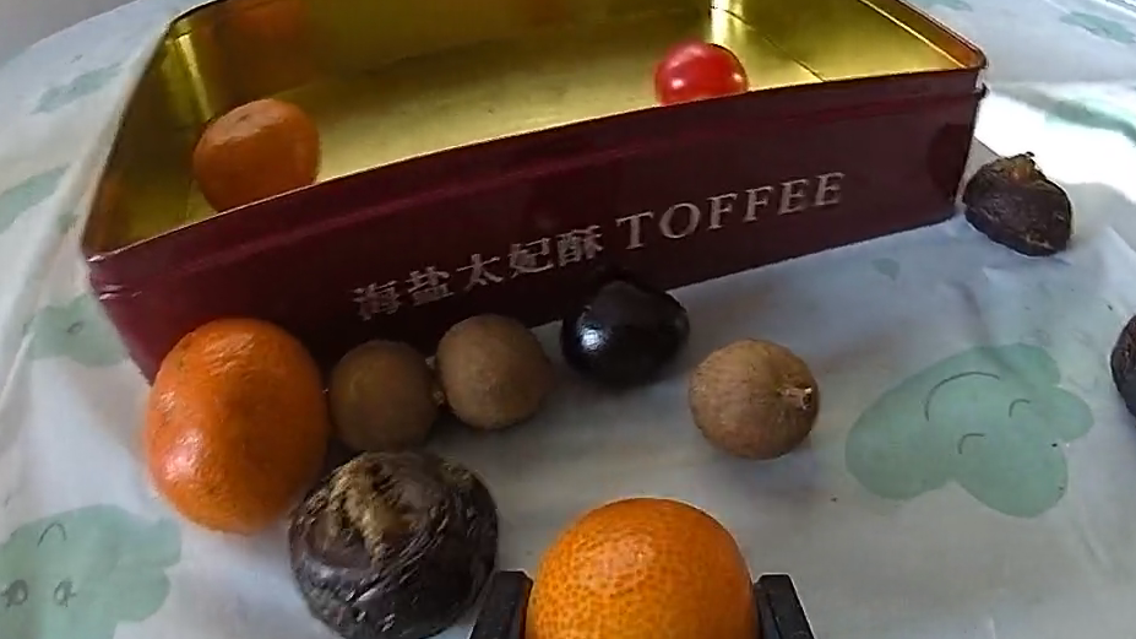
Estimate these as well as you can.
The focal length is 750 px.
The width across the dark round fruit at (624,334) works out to 2.2 centimeters.
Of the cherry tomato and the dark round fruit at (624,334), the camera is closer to the dark round fruit.
